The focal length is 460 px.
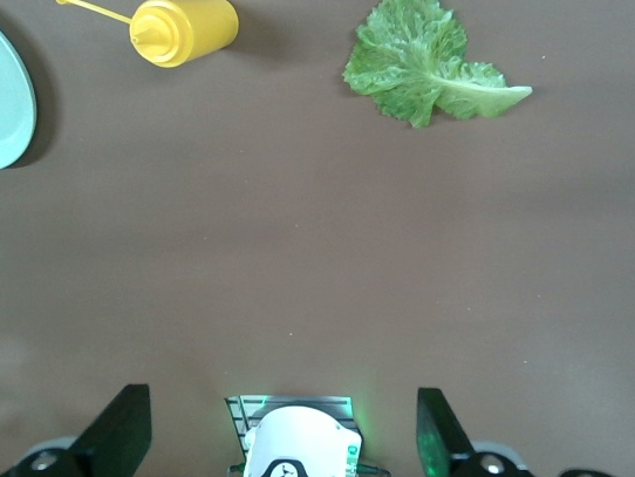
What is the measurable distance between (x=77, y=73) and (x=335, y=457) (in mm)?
602

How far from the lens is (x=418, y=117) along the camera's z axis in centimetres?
46.3

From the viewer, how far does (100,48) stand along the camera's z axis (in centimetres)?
48.1

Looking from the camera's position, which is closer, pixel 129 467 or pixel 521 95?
pixel 129 467

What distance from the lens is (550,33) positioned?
1.384 feet

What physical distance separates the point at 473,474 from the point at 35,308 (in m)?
0.739

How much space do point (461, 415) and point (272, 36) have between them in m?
0.577

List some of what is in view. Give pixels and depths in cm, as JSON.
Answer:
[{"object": "lettuce", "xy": [427, 61], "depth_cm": 42.6}]

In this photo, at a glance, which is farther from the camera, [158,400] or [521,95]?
[158,400]

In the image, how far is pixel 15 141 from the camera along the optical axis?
53.2 centimetres

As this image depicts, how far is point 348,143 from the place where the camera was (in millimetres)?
498

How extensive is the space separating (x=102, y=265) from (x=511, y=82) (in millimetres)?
555

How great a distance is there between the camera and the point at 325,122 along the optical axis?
19.27 inches

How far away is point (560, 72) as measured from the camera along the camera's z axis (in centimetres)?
43.7

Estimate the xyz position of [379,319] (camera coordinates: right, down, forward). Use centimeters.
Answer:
(8.2, 10.8, 60.8)

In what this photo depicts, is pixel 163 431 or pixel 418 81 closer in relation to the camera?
pixel 418 81

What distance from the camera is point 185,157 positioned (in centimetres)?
53.0

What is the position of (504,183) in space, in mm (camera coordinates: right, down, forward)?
(206, -61, 497)
